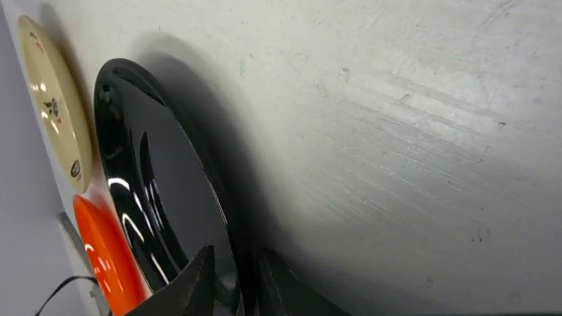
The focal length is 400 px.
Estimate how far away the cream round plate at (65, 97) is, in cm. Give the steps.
True size ≈ 13.7 cm
Edges: (27, 17), (87, 185)
Size in the image = √((87 − 27)² + (185 − 17)²) = 178 px
Depth = focal length × true size ÷ size in the image = 400 × 13.7 ÷ 178 = 30.8 cm
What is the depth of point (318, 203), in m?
0.12
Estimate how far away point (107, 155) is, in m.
0.23
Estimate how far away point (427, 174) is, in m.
0.08
